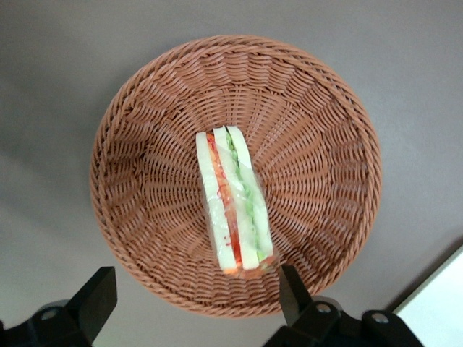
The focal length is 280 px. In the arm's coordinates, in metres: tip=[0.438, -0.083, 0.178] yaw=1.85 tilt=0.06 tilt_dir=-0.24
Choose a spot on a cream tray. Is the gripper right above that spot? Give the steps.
Cream tray: at (441, 307)
Spot straight below the gripper: (220, 223)
Error right in the image ≈ 0.281 m
Error up in the image ≈ -0.164 m
Image right, in the arm's axes = (cos(yaw), sin(yaw)) = (cos(1.85), sin(1.85)) = (-0.276, 0.961)
Image up, in the arm's axes = (-sin(yaw), cos(yaw)) = (-0.961, -0.276)
Move = error right × image right + error up × image up = 0.281 × (-0.276, 0.961) + (-0.164) × (-0.961, -0.276) = (0.080, 0.315) m
Goal = tip + move = (0.438, -0.083) + (0.080, 0.315) = (0.518, 0.232) m
Length of the move = √(0.080² + 0.315²) = 0.325 m
Lined up (within 0.02 m)? 0.325 ≥ 0.02, so no
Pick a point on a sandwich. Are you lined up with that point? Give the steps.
Sandwich: at (233, 206)
Spot straight below the gripper: (220, 223)
Error right in the image ≈ 0.010 m
Error up in the image ≈ 0.011 m
Image right, in the arm's axes = (cos(yaw), sin(yaw)) = (cos(1.85), sin(1.85)) = (-0.276, 0.961)
Image up, in the arm's axes = (-sin(yaw), cos(yaw)) = (-0.961, -0.276)
Move = error right × image right + error up × image up = 0.010 × (-0.276, 0.961) + 0.011 × (-0.961, -0.276) = (-0.013, 0.007) m
Goal = tip + move = (0.438, -0.083) + (-0.013, 0.007) = (0.425, -0.076) m
Length of the move = √((-0.013)² + 0.007²) = 0.015 m
Lined up (within 0.02 m)? 0.015 < 0.02, so yes
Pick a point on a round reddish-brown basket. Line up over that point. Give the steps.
Round reddish-brown basket: at (145, 181)
Spot straight below the gripper: (220, 223)
Error right in the image ≈ -0.094 m
Error up in the image ≈ 0.013 m
Image right, in the arm's axes = (cos(yaw), sin(yaw)) = (cos(1.85), sin(1.85)) = (-0.276, 0.961)
Image up, in the arm's axes = (-sin(yaw), cos(yaw)) = (-0.961, -0.276)
Move = error right × image right + error up × image up = -0.094 × (-0.276, 0.961) + 0.013 × (-0.961, -0.276) = (0.013, -0.094) m
Goal = tip + move = (0.438, -0.083) + (0.013, -0.094) = (0.451, -0.177) m
Length of the move = √(0.013² + (-0.094)²) = 0.095 m
Lined up already (within 0.02 m)? 0.095 ≥ 0.02, so no
